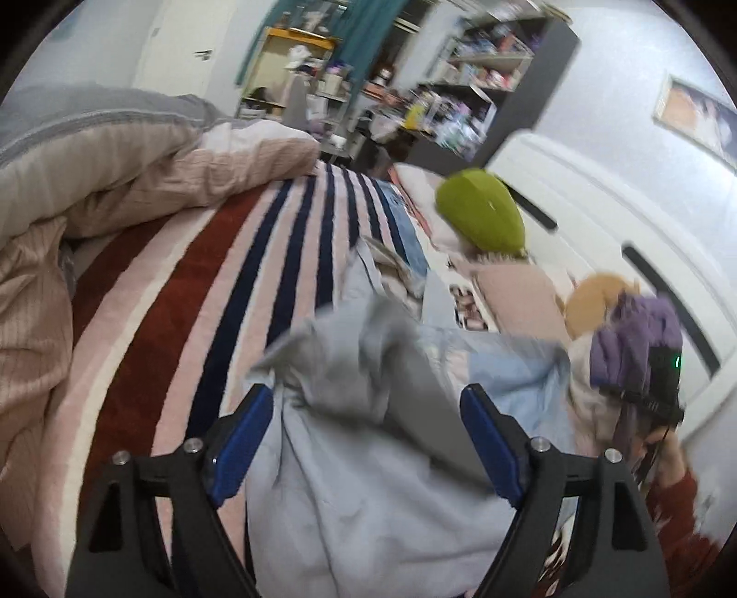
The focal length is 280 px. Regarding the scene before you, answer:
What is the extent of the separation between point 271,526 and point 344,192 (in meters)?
0.943

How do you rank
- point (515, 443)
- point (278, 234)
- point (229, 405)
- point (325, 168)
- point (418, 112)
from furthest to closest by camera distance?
point (418, 112) → point (325, 168) → point (278, 234) → point (229, 405) → point (515, 443)

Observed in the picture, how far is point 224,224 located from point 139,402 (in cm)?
40.3

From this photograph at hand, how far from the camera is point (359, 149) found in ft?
7.373

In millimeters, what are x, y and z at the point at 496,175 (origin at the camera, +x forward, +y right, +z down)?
(1234, 680, -701)

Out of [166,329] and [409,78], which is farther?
[409,78]

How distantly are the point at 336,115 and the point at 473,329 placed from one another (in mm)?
2525

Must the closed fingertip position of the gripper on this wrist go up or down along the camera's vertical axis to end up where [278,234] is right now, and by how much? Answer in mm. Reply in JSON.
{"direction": "up", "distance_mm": 195}

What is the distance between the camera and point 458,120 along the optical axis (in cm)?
161.0

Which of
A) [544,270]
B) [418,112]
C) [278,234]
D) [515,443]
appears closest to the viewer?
[515,443]

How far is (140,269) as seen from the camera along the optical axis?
333 millimetres

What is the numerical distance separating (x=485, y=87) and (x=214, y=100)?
2.397 m

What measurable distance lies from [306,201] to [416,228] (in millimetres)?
382

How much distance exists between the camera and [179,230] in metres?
0.434

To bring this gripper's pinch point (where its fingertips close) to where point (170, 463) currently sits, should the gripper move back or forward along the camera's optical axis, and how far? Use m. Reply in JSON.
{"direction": "back", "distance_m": 0.073}

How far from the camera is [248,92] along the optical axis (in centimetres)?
184.0

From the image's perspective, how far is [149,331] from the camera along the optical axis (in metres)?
0.283

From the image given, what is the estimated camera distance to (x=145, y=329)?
28.1 cm

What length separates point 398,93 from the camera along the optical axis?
2.157 m

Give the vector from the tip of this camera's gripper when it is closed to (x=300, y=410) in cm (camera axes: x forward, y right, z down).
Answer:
(15.4, -7.0, 7.3)

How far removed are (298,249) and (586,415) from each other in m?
0.673

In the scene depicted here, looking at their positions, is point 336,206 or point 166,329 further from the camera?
point 336,206

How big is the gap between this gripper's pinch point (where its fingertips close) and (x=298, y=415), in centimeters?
18.2

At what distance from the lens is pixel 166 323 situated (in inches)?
12.00

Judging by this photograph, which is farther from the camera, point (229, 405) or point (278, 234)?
point (278, 234)

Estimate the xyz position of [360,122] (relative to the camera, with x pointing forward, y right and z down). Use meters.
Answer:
(2.108, -0.044, -1.667)

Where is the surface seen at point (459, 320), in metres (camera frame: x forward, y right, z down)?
(0.607, 0.209, 0.024)
